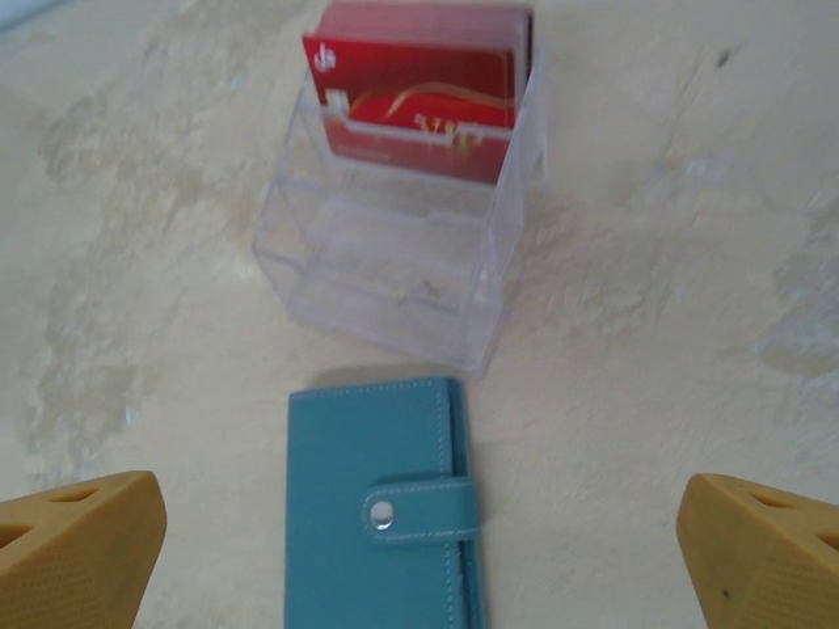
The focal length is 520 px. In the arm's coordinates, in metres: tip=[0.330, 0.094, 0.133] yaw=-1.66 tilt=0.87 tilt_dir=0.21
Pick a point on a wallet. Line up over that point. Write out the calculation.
Wallet: at (383, 505)
Spot straight below the gripper: (523, 499)
Error right in the image ≈ -0.050 m
Error up in the image ≈ -0.001 m
Image right, in the arm's axes = (cos(yaw), sin(yaw)) = (cos(-1.66), sin(-1.66)) = (-0.089, -0.996)
Image up, in the arm's axes = (-sin(yaw), cos(yaw)) = (0.996, -0.089)
Move = error right · image right + error up · image up = -0.050 · (-0.089, -0.996) + (-0.001) · (0.996, -0.089) = (0.003, 0.050) m
Target = tip + move = (0.330, 0.094) + (0.003, 0.050) = (0.333, 0.144) m
Distance to move = √(0.003² + 0.050²) = 0.050 m
Lined up before moving (within 0.02 m)? 0.050 ≥ 0.02, so no
